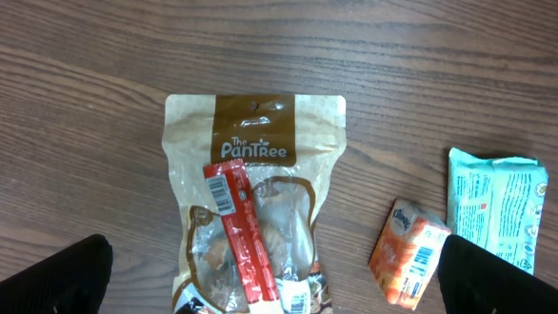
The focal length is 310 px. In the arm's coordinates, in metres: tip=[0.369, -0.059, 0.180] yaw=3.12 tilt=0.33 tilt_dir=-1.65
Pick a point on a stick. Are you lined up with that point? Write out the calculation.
Stick: pixel (241, 228)
Spot straight below the gripper: (265, 159)
Error right in the image: about -0.020 m
Error up in the image: about -0.056 m
Image right, in the arm's axes = (cos(yaw), sin(yaw)) = (cos(3.12), sin(3.12)) = (-1.000, 0.022)
Image up, in the arm's axes = (-sin(yaw), cos(yaw)) = (-0.022, -1.000)
Move = error right * image right + error up * image up = -0.020 * (-1.000, 0.022) + (-0.056) * (-0.022, -1.000) = (0.021, 0.056) m
New position = tip + move = (0.369, -0.059) + (0.021, 0.056) = (0.390, -0.003) m
Distance to move = sqrt(0.021^2 + 0.056^2) = 0.060 m
Lined up (within 0.02 m)? 0.060 >= 0.02, so no
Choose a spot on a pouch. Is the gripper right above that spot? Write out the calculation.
Pouch: pixel (255, 133)
Spot straight below the gripper: (265, 159)
Error right in the image: about -0.008 m
Error up in the image: about 0.020 m
Image right, in the arm's axes = (cos(yaw), sin(yaw)) = (cos(3.12), sin(3.12)) = (-1.000, 0.022)
Image up, in the arm's axes = (-sin(yaw), cos(yaw)) = (-0.022, -1.000)
Move = error right * image right + error up * image up = -0.008 * (-1.000, 0.022) + 0.020 * (-0.022, -1.000) = (0.008, -0.020) m
New position = tip + move = (0.369, -0.059) + (0.008, -0.020) = (0.377, -0.079) m
Distance to move = sqrt(0.008^2 + (-0.020)^2) = 0.022 m
Lined up (within 0.02 m)? 0.022 >= 0.02, so no
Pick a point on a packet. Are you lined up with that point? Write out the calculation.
Packet: pixel (493, 209)
Spot straight below the gripper: (265, 159)
Error right in the image: about 0.196 m
Error up in the image: about -0.044 m
Image right, in the arm's axes = (cos(yaw), sin(yaw)) = (cos(3.12), sin(3.12)) = (-1.000, 0.022)
Image up, in the arm's axes = (-sin(yaw), cos(yaw)) = (-0.022, -1.000)
Move = error right * image right + error up * image up = 0.196 * (-1.000, 0.022) + (-0.044) * (-0.022, -1.000) = (-0.195, 0.048) m
New position = tip + move = (0.369, -0.059) + (-0.195, 0.048) = (0.174, -0.011) m
Distance to move = sqrt((-0.195)^2 + 0.048^2) = 0.201 m
Lined up (within 0.02 m)? 0.201 >= 0.02, so no
